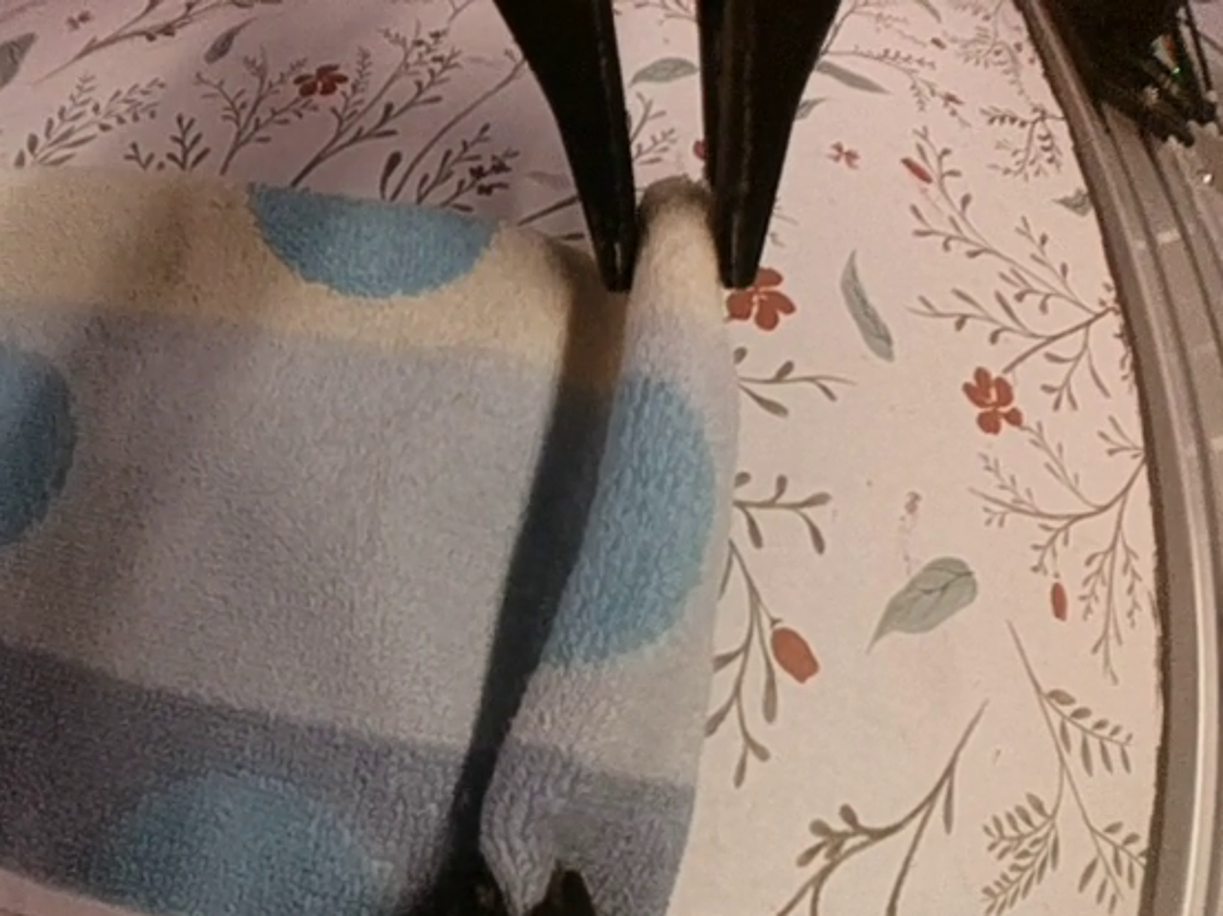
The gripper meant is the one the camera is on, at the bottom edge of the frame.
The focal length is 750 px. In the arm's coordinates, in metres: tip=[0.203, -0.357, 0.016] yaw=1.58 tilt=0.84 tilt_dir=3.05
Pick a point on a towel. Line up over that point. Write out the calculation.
Towel: at (272, 528)
Spot straight below the gripper: (512, 891)
Gap right in the picture ≈ -0.038 m
Gap up in the picture ≈ 0.052 m
Picture right, in the arm's axes = (cos(yaw), sin(yaw)) = (cos(1.58), sin(1.58)) = (-0.009, 1.000)
Picture up, in the arm's axes = (-sin(yaw), cos(yaw)) = (-1.000, -0.009)
Move = gap right × picture right + gap up × picture up = -0.038 × (-0.009, 1.000) + 0.052 × (-1.000, -0.009) = (-0.052, -0.038) m
New position = tip + move = (0.203, -0.357) + (-0.052, -0.038) = (0.151, -0.395) m
Distance to move = √((-0.052)² + (-0.038)²) = 0.064 m
Lined up before the move (within 0.02 m)? 0.064 ≥ 0.02, so no
